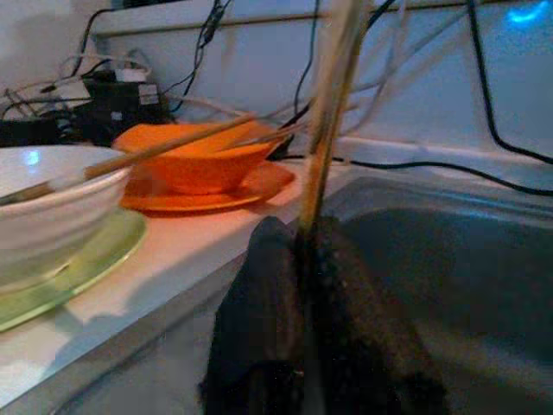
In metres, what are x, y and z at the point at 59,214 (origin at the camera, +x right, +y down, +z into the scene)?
(-0.110, 0.005, 0.175)

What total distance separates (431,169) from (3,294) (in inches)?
17.13

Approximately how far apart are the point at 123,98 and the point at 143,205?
351mm

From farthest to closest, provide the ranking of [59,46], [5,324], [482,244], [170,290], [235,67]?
[59,46] > [235,67] > [482,244] > [170,290] > [5,324]

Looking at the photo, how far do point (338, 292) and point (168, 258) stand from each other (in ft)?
0.703

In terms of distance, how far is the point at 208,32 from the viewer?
48.4 cm

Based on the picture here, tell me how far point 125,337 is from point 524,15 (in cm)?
45.0

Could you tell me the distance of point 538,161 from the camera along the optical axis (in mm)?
377

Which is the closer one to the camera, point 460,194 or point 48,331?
point 48,331

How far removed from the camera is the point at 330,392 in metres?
0.063

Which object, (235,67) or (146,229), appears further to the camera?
(235,67)

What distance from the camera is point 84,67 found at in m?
0.682

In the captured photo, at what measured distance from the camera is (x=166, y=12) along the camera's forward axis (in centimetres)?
59.9

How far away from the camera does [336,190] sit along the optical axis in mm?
397

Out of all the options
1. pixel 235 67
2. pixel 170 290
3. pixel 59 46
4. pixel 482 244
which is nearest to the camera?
pixel 170 290

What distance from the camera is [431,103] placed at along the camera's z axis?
16.54 inches

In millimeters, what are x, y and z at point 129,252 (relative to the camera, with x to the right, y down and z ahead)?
(-99, 32, 234)

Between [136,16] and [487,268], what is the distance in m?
0.696

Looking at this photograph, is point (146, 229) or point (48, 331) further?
point (146, 229)

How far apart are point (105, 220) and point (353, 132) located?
36.4cm

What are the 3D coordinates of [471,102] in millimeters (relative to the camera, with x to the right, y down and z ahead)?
(224, -118, 396)

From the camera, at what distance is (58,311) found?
0.199m

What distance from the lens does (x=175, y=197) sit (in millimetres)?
357
